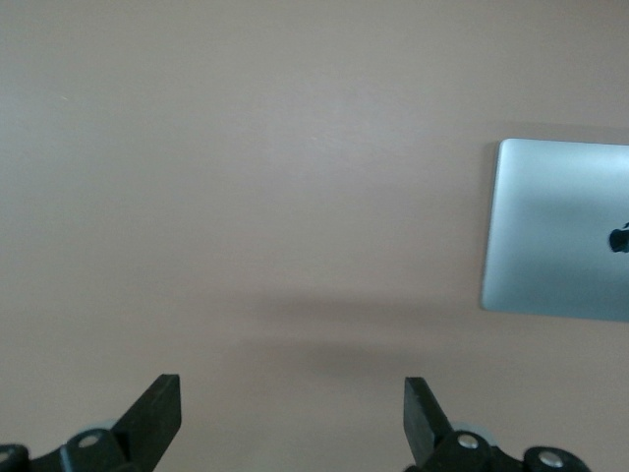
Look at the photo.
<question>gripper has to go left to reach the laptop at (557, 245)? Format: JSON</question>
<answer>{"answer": false}</answer>
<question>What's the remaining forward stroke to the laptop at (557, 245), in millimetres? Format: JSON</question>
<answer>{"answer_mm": 299}</answer>
